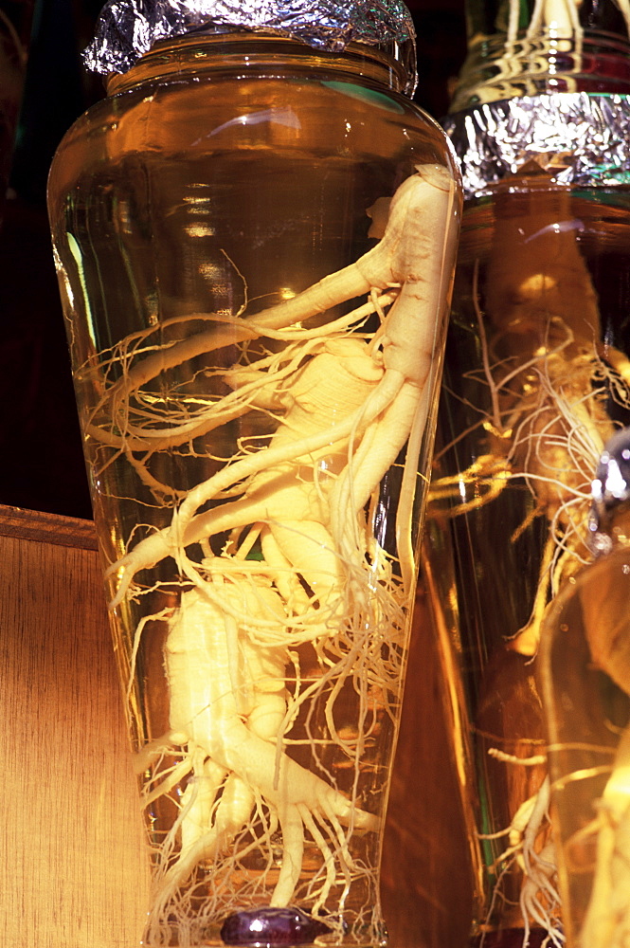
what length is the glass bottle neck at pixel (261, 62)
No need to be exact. 10 centimeters end to end.
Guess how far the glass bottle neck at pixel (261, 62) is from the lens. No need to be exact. Somewhere near 66 centimeters.
